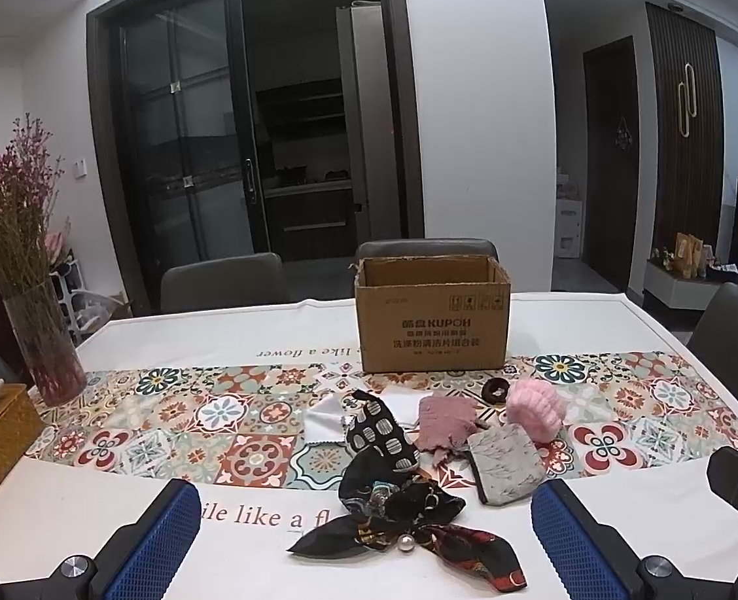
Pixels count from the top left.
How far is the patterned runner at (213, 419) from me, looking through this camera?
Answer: 0.559 metres
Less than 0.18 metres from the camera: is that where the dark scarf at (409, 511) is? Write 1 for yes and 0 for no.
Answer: 0
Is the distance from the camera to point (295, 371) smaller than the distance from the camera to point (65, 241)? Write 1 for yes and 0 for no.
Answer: 1
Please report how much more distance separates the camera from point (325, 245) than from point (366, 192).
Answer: 1.837 metres
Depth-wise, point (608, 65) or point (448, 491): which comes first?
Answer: Point (448, 491)
